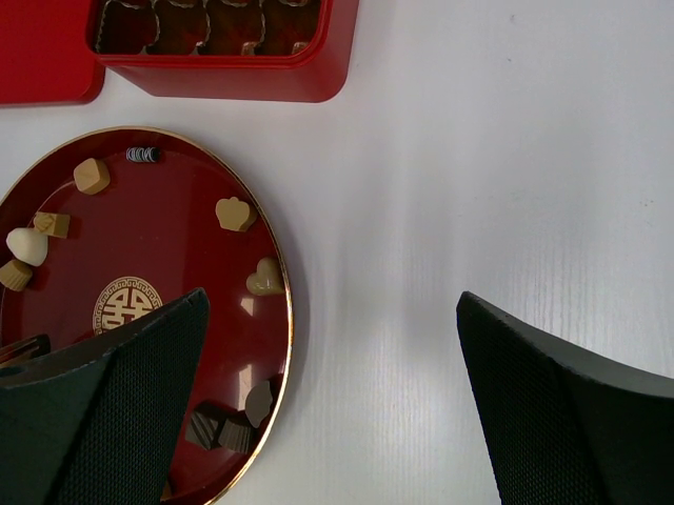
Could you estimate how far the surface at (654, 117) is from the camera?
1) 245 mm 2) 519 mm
1
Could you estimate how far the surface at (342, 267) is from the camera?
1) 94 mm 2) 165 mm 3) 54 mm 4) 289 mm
4
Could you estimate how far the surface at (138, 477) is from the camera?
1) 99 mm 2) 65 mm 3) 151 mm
1
